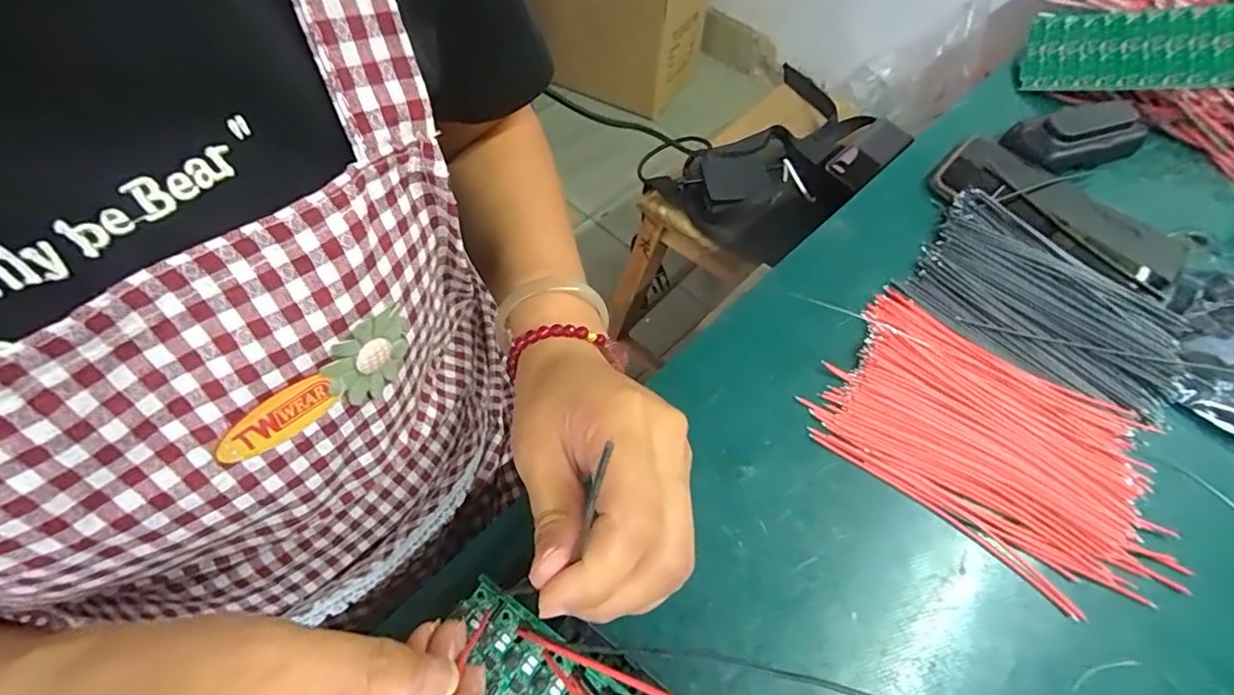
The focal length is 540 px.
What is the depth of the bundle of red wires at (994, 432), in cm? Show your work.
Edge pixels: (862, 348), (1189, 573)
True size ~ 22.0 cm
Size in the image = sqrt((1189 - 862)**2 + (573 - 348)**2) = 397 px
Distance from the camera = focal length * true size / size in the image = 540 * 22.0 / 397 = 29.9 cm
